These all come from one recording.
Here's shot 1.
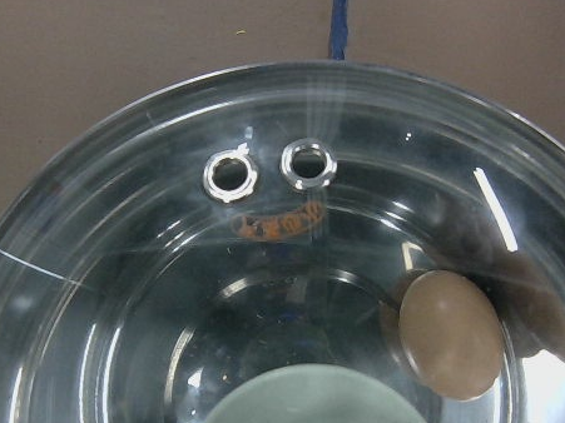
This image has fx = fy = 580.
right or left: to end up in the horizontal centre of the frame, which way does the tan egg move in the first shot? left
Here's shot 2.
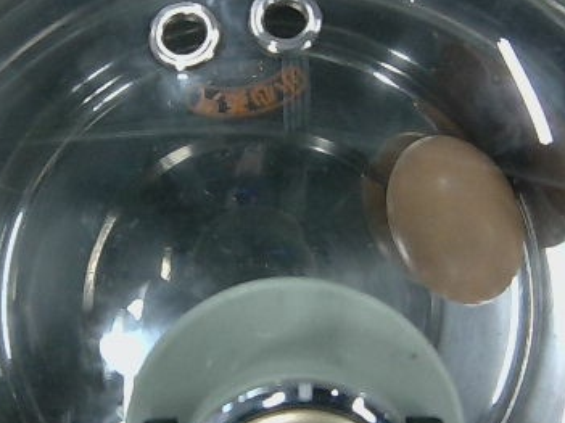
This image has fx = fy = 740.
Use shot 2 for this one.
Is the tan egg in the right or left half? right
